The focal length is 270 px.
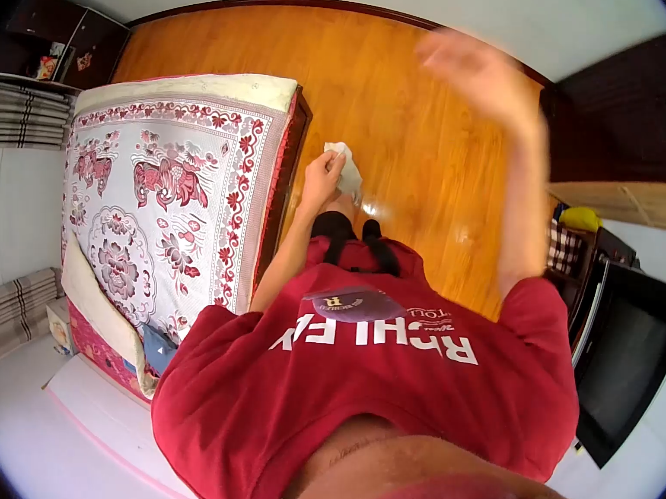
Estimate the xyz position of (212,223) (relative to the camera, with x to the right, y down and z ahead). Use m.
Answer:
(-0.498, -0.107, 1.014)

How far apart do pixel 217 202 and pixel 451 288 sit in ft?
4.30

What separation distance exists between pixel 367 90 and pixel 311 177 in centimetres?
102.5

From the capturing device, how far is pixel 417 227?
1374 millimetres

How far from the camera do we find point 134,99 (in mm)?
844

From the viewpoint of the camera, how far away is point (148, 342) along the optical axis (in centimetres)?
102.5

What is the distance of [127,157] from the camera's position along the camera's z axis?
3.072 ft

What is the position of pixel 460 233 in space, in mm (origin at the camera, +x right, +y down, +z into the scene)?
(707, -89, 1353)

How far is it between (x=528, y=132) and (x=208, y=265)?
1.14 meters

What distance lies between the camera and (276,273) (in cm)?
45.6

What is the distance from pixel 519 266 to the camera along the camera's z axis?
0.30m

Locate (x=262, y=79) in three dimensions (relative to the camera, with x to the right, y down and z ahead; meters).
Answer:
(-0.278, -0.658, 0.850)

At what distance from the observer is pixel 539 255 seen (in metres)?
0.28

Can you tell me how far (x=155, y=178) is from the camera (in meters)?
0.98

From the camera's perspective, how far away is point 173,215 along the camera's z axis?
1.01 metres

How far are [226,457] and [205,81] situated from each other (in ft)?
3.92
